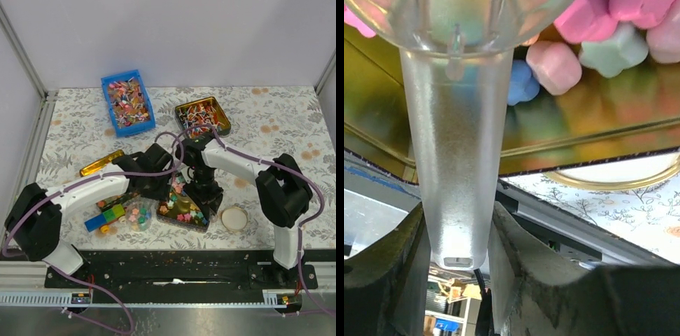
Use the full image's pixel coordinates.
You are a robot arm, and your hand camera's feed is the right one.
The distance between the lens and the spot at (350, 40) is 14 cm.
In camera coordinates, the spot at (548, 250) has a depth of 9 cm.
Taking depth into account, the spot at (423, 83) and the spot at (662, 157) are 18 cm apart.
